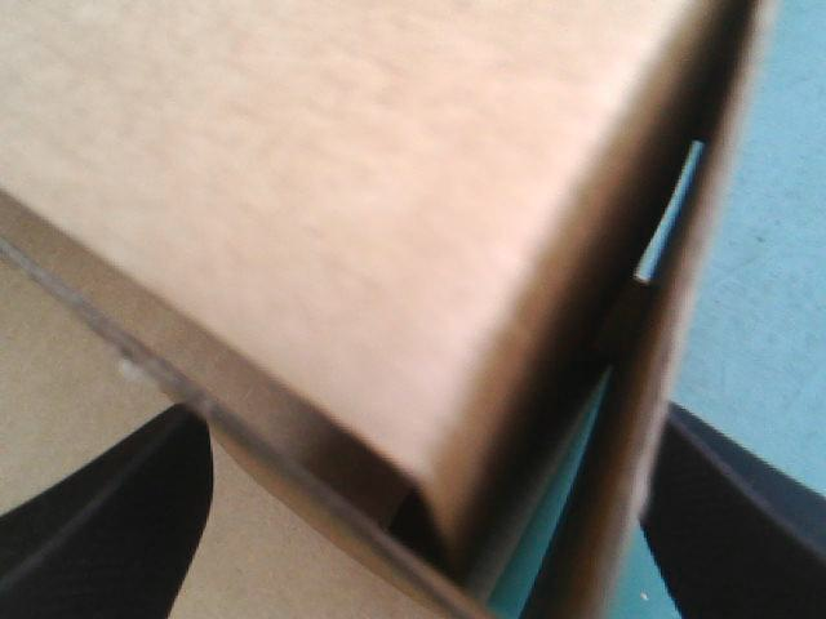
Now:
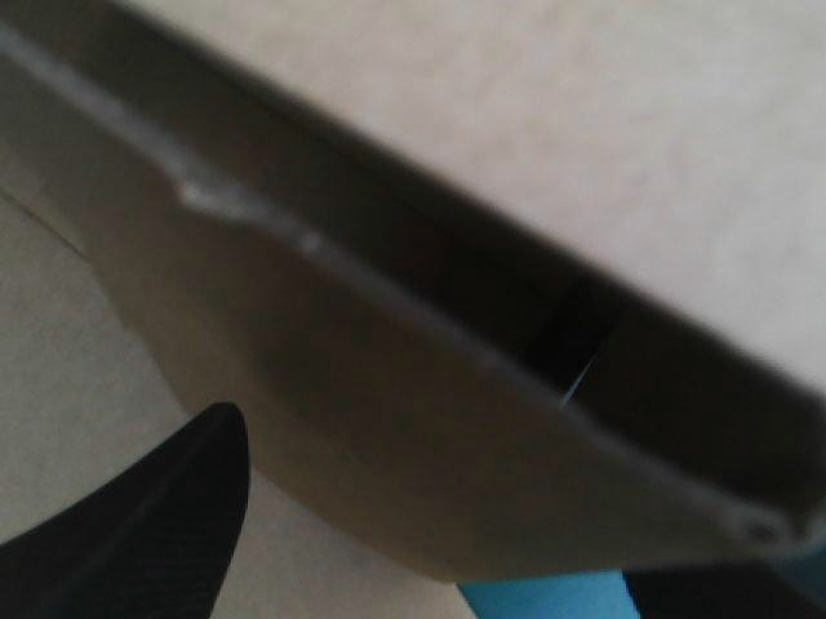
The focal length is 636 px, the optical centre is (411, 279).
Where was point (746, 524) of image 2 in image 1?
on the gripper
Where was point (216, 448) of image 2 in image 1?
on the gripper
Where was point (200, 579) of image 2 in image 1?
on the gripper
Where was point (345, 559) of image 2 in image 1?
[368, 598]
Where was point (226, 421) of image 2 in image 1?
on the gripper
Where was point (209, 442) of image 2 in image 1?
on the gripper
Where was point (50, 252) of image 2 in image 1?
[82, 335]
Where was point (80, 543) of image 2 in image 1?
on the gripper
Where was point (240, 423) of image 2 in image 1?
on the gripper
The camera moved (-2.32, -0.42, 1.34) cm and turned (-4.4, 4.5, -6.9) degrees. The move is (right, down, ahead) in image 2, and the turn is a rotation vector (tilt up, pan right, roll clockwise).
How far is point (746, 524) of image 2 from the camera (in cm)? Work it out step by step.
Match in image 1: it moves with the camera, so can't triangulate
Depth by eye: about 7.8 cm
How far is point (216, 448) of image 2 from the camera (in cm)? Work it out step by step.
Match in image 1: it moves with the camera, so can't triangulate
Depth by eye: about 10.4 cm
